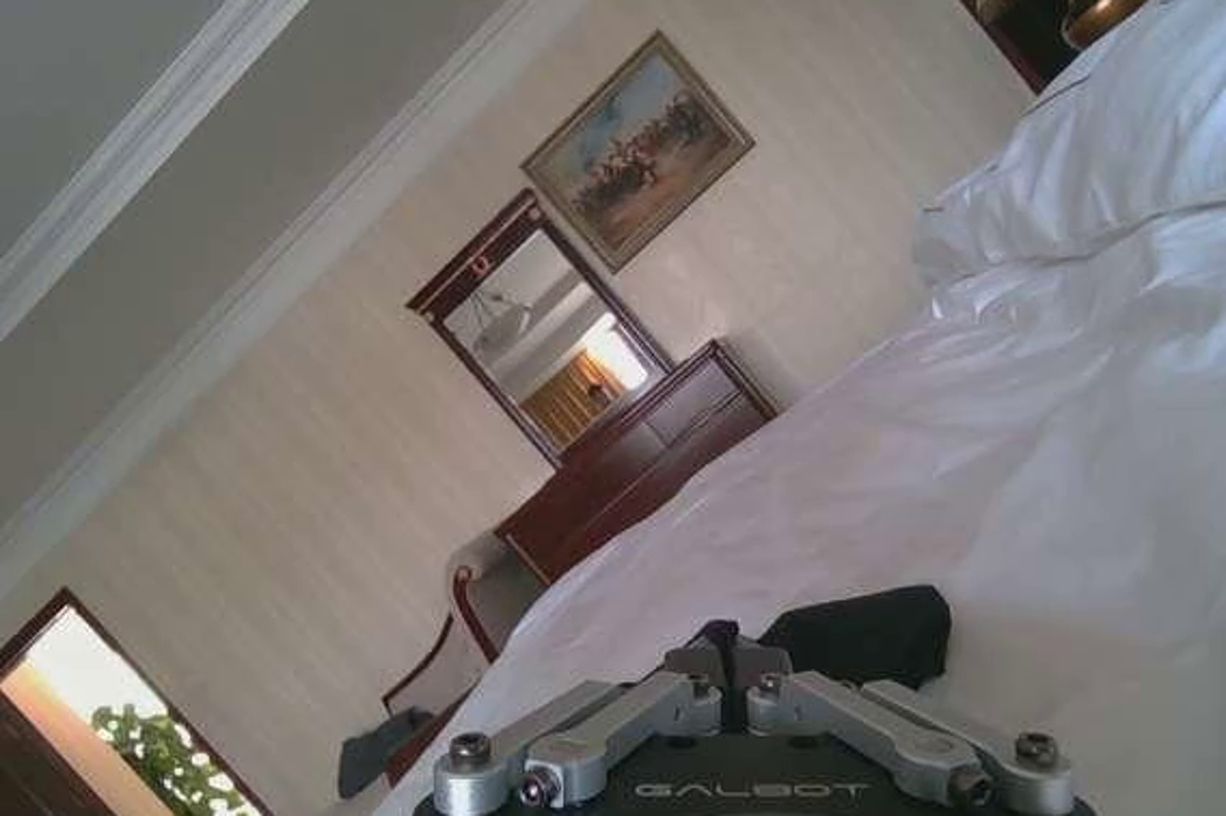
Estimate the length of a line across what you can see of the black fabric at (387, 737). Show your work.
Real span ≈ 47.3 cm
Edge pixels: (337, 778), (421, 711)
Span in the image = √((421 - 337)² + (778 - 711)²) = 107 px
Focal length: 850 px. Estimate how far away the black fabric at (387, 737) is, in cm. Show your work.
Depth = focal length × real span / span in the image = 850 × 47.3 / 107 = 375.7 cm
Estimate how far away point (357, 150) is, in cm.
352.0
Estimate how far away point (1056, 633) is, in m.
0.27
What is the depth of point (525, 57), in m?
3.52
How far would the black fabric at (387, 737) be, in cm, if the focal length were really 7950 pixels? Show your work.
Depth = focal length × real span / span in the image = 7950 × 47.3 / 107 = 3514.3 cm
